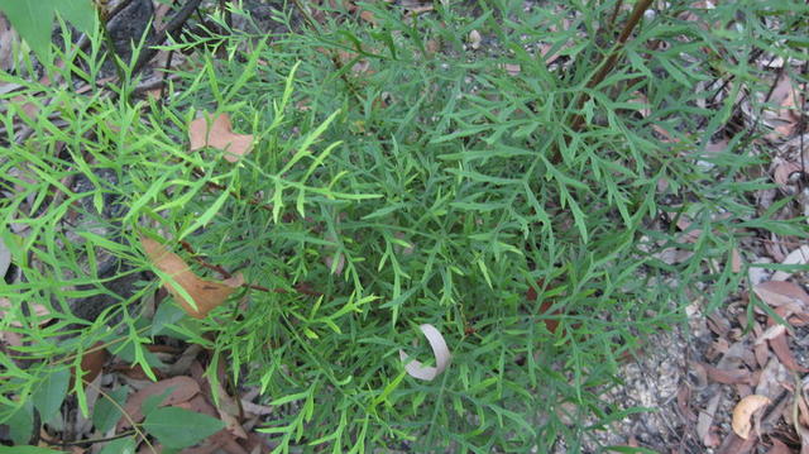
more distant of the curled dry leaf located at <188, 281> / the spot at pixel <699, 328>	The spot at pixel <699, 328>
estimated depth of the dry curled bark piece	778 millimetres
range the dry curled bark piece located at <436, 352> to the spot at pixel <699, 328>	438 millimetres
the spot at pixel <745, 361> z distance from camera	1068 millimetres
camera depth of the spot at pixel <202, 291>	695 millimetres
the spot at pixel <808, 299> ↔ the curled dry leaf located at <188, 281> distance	761 millimetres
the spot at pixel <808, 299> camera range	1106 millimetres
